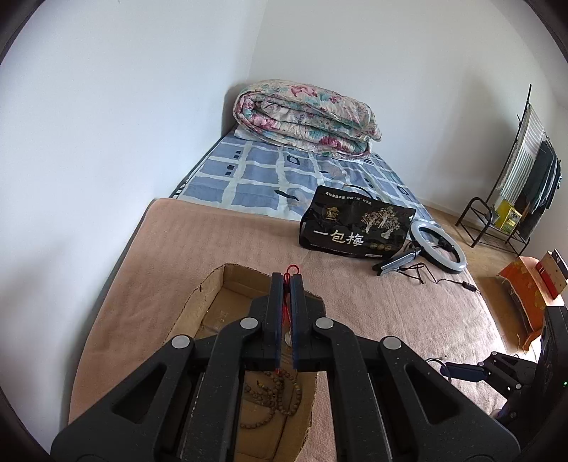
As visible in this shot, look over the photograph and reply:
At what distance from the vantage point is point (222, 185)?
24.73 inches

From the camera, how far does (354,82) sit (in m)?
1.224

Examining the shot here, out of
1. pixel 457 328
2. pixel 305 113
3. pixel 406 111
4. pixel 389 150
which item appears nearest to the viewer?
pixel 457 328

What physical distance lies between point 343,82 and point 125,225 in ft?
4.870

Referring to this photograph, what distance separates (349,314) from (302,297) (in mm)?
314

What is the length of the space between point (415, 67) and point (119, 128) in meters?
1.787

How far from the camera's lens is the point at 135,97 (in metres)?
0.264

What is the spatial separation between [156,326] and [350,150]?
109.8 centimetres

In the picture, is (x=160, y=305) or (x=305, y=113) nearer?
(x=160, y=305)

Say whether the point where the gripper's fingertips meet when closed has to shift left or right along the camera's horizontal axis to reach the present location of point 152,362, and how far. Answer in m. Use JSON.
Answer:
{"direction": "left", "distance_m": 0.044}

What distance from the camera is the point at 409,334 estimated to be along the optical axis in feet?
1.121

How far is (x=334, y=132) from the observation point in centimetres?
101.4

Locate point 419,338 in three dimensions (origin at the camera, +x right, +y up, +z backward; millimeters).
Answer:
(271, -230, -335)

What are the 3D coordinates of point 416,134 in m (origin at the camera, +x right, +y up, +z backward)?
(1.053, 0.713, -1.416)

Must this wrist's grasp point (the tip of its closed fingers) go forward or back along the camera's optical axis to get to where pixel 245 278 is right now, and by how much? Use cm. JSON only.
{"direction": "forward", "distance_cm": 19.6}

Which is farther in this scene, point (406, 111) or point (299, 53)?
point (406, 111)

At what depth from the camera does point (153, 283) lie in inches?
12.27

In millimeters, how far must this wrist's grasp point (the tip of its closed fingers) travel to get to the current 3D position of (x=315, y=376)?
171

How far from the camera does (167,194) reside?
53.2 centimetres

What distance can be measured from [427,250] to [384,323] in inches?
12.72

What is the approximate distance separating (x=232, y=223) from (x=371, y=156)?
1.212 m

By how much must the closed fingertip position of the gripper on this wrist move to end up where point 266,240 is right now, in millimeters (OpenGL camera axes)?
(-38, -1, -334)

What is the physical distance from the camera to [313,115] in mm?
947

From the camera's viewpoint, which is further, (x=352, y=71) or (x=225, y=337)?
(x=352, y=71)

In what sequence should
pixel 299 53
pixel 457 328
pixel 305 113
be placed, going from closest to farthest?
pixel 457 328 → pixel 305 113 → pixel 299 53

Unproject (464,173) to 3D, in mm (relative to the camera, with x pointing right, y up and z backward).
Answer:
(1759, 492, -1566)

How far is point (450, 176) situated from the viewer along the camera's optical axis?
63.10 inches
